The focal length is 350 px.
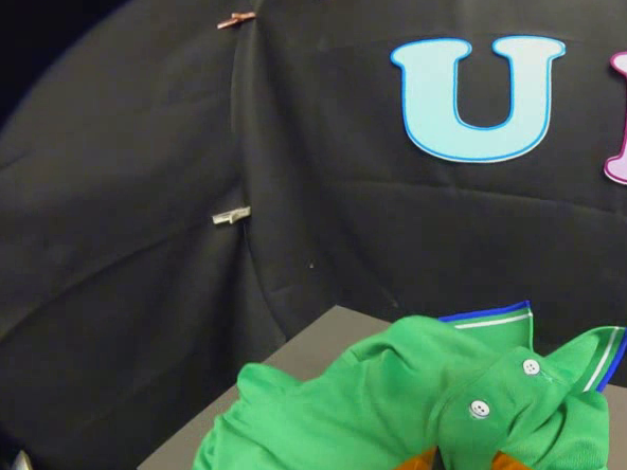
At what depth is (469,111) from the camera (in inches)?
24.85

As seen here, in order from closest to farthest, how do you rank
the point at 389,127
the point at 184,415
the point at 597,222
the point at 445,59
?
1. the point at 597,222
2. the point at 445,59
3. the point at 389,127
4. the point at 184,415

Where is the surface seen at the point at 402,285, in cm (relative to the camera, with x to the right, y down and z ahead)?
(24.3, 15.7, 91.5)

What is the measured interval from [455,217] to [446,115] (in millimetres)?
267

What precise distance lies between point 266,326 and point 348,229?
0.626m

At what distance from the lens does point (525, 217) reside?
0.613 meters

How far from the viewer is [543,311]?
0.637 metres

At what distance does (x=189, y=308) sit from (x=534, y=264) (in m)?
1.057

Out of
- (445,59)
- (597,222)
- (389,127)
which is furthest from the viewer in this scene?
(389,127)

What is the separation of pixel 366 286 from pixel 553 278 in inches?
21.55

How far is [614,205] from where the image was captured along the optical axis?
18.43 inches

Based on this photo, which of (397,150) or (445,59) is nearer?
(445,59)

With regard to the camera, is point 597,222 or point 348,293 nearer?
point 597,222

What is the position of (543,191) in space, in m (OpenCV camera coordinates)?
(0.432, -0.120, 0.569)

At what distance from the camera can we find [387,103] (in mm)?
763

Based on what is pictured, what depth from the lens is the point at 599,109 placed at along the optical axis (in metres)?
0.440

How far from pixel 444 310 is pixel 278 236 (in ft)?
2.053

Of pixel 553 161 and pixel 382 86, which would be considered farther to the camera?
pixel 382 86

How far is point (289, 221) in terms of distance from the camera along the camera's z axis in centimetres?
115.6

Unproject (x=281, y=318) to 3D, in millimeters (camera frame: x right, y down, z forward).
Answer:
(-140, 363, 1358)

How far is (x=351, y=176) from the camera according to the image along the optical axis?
3.001ft

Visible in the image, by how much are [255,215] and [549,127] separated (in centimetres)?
93.5

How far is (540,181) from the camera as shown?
56.9 cm
